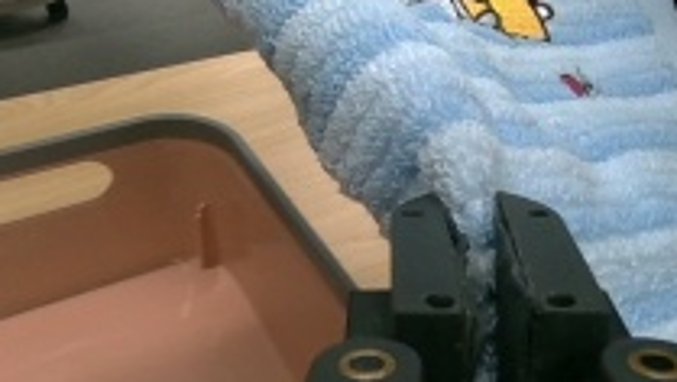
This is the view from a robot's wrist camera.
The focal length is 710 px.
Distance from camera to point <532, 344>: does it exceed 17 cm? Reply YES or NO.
NO
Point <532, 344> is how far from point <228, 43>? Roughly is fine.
They're about 182 cm apart.
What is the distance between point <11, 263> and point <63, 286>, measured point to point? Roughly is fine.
Around 3 cm, point to point.
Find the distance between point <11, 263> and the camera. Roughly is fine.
That's 34 cm.
